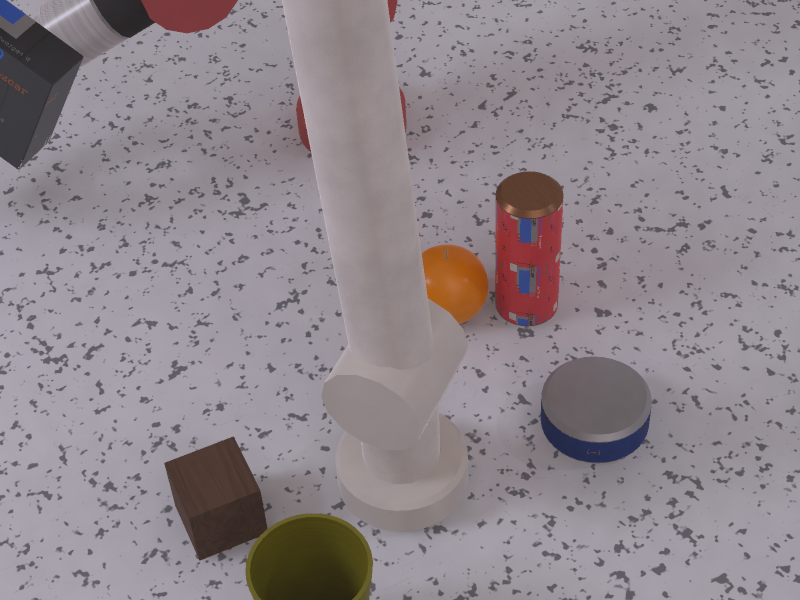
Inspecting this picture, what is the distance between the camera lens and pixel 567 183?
1402 mm

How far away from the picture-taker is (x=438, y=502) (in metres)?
1.14

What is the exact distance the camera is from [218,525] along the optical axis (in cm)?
112.4

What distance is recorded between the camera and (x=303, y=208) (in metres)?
1.39

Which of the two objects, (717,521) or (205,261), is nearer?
(717,521)

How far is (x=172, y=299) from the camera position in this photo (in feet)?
4.35

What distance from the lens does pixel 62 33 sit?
4.048 feet

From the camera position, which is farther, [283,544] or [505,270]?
[505,270]

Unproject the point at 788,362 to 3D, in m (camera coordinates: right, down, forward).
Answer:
(0.315, 0.051, 1.248)

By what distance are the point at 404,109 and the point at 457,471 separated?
1.383 ft

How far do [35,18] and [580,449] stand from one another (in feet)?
1.86

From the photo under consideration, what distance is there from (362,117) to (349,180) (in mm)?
48

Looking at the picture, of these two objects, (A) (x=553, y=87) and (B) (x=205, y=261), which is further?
(A) (x=553, y=87)

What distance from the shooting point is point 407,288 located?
1.00 m

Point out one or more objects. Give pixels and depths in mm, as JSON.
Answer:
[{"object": "cube", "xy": [216, 497], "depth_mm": 1114}]

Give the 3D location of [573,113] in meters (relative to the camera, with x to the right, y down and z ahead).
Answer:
(0.166, -0.178, 1.467)

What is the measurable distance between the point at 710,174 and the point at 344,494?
483 mm

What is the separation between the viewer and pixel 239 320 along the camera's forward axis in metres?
1.30
